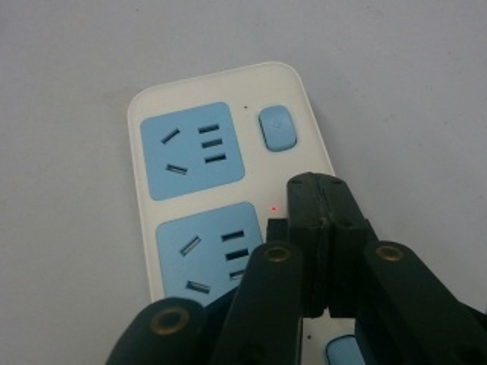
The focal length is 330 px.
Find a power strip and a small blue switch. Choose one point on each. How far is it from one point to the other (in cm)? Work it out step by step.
Power strip: pixel (224, 133), depth ≈ 12.2 cm
Small blue switch: pixel (276, 125), depth ≈ 12.2 cm
Gap across the image ≈ 1.9 cm
Depth gap = 12.2 − 12.2 = 0.0 cm
Straight-line distance = √(gap across the image² + depth gap²) = √(1.9² + 0.0²) = 1.9 cm
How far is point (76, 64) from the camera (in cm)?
16.8
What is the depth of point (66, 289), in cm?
13.2
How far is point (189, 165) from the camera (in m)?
0.118
